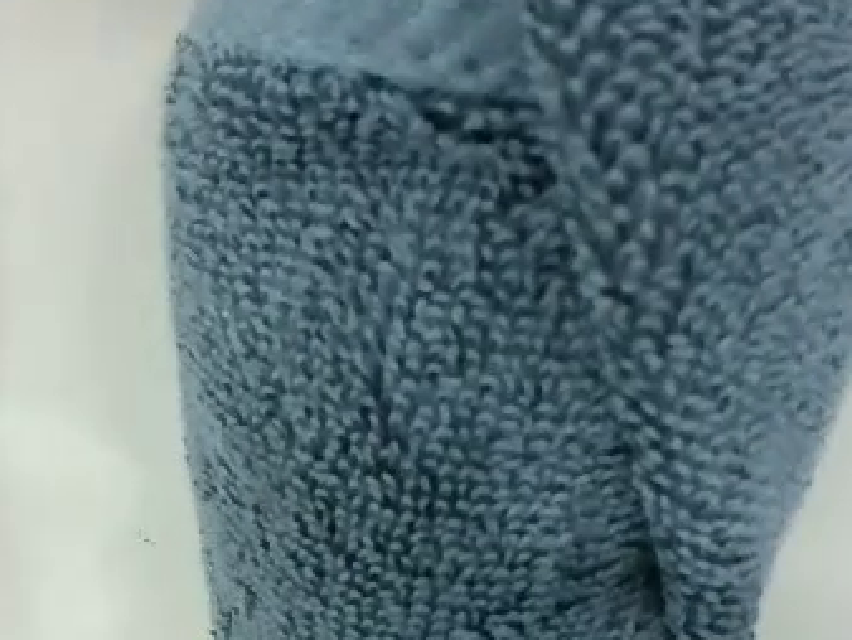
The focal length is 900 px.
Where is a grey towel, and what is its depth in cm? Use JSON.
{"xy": [555, 97], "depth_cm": 6.3}
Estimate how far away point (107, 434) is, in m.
0.154
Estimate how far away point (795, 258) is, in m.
0.071
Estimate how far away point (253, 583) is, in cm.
8.8
